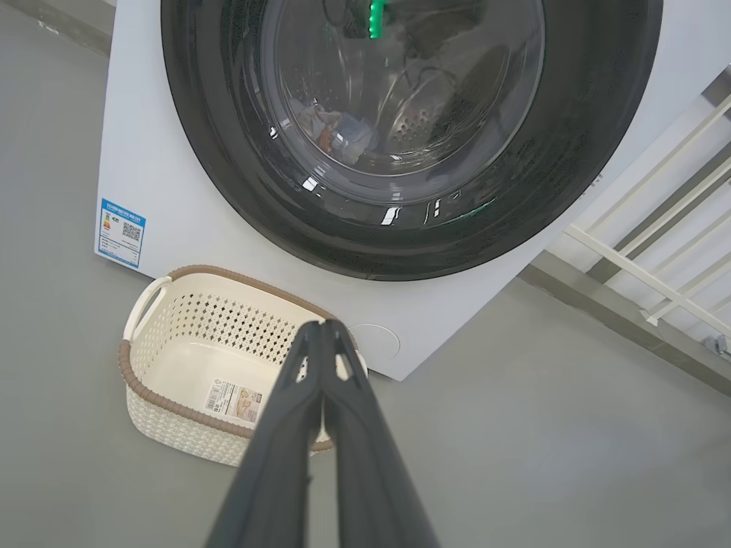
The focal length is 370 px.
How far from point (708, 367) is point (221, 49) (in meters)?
1.99

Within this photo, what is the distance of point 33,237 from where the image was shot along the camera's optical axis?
53.9cm

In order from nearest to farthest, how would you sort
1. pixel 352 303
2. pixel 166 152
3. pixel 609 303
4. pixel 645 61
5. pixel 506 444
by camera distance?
pixel 645 61
pixel 166 152
pixel 352 303
pixel 506 444
pixel 609 303

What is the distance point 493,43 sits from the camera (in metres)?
0.38

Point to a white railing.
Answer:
(683, 227)

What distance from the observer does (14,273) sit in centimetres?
48.8

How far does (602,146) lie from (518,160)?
77mm

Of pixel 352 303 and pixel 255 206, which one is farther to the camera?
pixel 352 303

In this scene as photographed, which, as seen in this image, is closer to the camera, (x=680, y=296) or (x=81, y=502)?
(x=81, y=502)

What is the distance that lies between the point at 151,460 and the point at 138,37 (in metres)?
0.49

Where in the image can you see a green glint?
(376,14)

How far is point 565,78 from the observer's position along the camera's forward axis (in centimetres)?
36.7

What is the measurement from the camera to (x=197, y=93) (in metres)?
0.38

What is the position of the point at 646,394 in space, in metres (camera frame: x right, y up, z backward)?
(0.902, -0.390, -1.260)

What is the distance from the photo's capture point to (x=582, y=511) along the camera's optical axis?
74.9 centimetres

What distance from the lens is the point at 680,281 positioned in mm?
1581

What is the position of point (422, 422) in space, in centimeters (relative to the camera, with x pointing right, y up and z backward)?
(10.2, -27.4, -69.8)

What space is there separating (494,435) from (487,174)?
567 millimetres

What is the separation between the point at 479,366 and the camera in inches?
36.20
